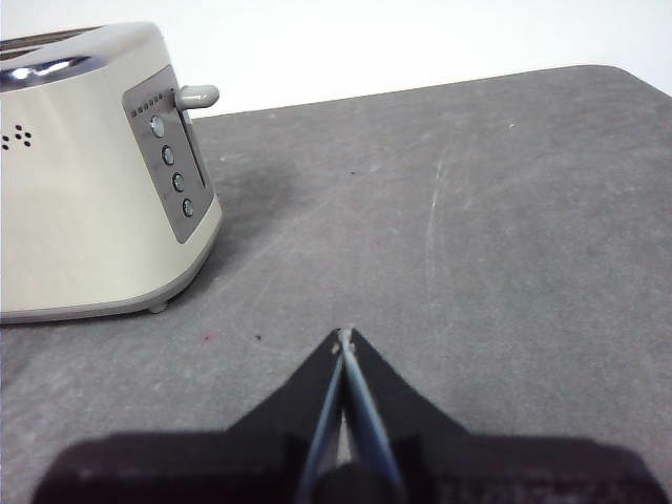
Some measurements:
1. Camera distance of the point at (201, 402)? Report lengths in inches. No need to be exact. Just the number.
11
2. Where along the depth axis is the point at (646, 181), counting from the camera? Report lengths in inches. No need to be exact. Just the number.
16
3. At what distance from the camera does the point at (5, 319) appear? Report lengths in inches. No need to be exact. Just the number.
14
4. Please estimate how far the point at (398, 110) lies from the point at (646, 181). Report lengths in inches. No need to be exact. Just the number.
14
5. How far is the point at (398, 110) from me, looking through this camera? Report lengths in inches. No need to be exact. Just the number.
26
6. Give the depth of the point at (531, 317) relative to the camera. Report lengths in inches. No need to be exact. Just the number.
12
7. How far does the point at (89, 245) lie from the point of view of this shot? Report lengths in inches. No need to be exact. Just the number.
12
